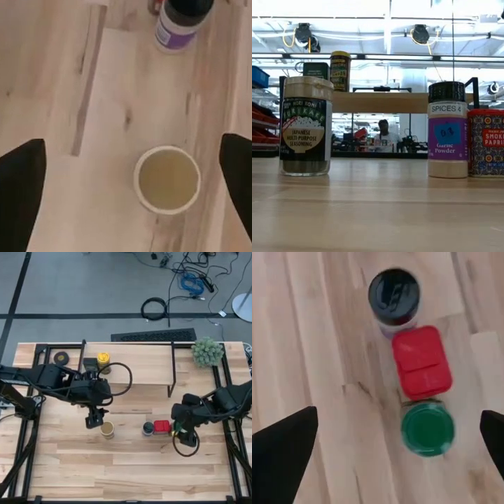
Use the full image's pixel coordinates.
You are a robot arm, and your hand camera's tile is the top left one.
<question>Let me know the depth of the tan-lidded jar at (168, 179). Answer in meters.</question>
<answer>around 0.281 m</answer>
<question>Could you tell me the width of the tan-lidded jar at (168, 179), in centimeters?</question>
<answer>around 5.8 cm</answer>
